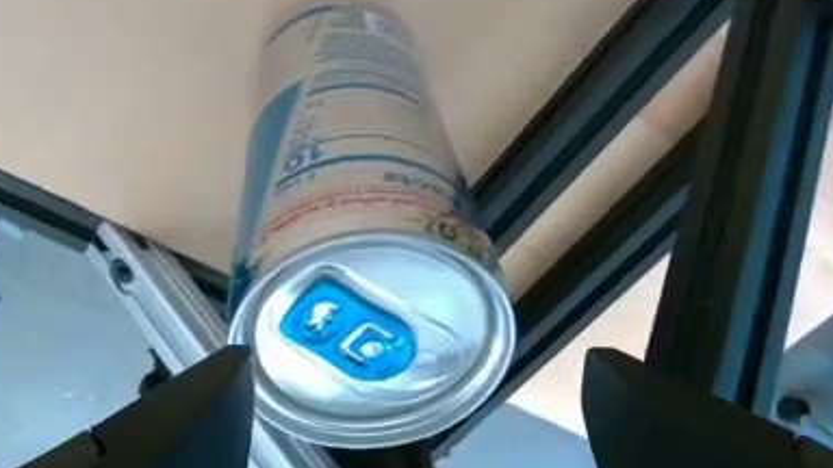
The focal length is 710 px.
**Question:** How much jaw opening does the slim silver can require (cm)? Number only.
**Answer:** 4.5

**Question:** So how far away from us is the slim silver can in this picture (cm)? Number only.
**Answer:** 13.3

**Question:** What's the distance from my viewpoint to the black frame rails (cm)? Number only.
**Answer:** 22.4

